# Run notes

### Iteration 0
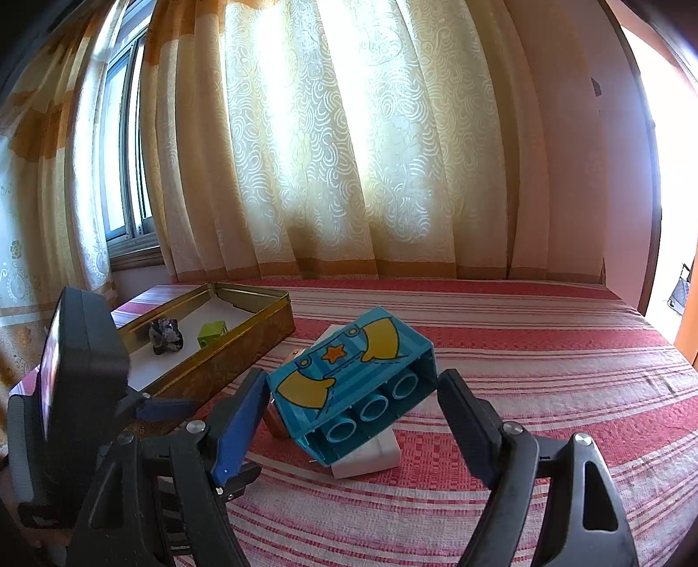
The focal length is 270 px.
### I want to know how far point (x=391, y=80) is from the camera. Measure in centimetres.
Approximately 35.8 cm

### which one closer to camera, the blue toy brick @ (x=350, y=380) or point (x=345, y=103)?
The blue toy brick @ (x=350, y=380)

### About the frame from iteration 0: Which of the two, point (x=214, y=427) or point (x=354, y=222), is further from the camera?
Point (x=354, y=222)


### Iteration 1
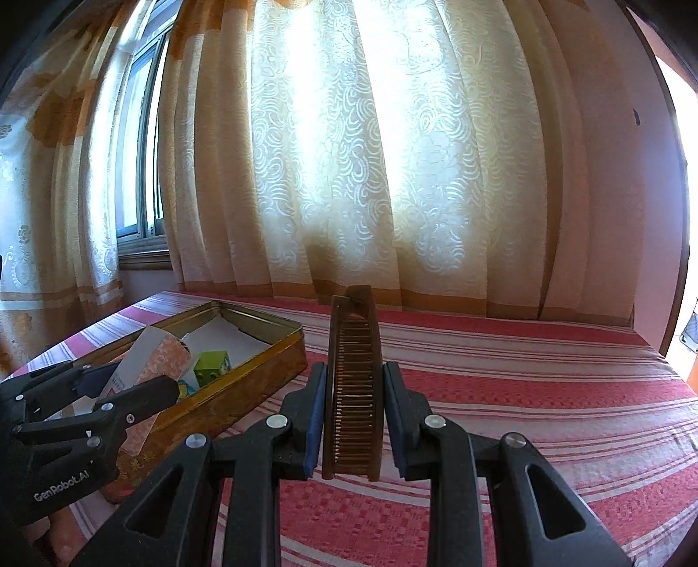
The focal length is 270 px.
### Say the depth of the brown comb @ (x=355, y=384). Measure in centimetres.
Approximately 10.9 cm

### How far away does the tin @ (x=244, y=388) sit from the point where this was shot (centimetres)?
Approximately 22.3 cm

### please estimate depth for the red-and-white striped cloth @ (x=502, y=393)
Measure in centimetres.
Approximately 23.6 cm

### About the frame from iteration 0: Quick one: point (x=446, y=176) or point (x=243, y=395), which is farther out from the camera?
Point (x=446, y=176)

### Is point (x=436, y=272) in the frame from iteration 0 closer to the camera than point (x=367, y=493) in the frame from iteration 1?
No

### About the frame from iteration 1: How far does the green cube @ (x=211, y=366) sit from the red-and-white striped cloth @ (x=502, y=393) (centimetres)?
Approximately 30.7 cm

